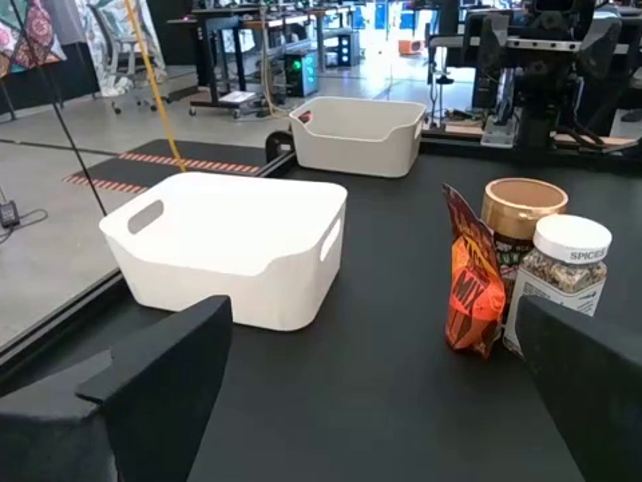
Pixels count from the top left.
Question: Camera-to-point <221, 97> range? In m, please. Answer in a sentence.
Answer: The camera is 4.556 m from point <221, 97>.

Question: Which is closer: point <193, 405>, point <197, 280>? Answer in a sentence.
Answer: I'd say point <193, 405>.

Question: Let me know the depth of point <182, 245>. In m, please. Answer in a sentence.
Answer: I'd estimate 0.447 m.

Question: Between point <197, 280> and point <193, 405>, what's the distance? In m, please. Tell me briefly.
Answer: roughly 0.282 m

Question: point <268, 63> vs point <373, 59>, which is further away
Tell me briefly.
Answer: Point <373, 59>, I'd say.

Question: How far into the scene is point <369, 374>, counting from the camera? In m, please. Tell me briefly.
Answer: Close to 0.321 m.

